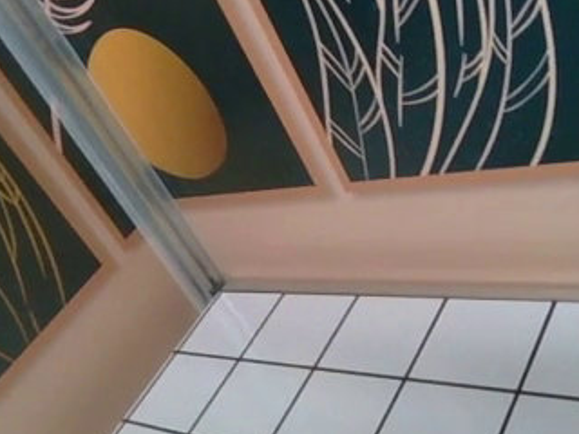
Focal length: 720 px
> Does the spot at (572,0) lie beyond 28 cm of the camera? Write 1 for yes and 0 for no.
1
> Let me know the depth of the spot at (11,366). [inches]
Maybe 28.5 in.
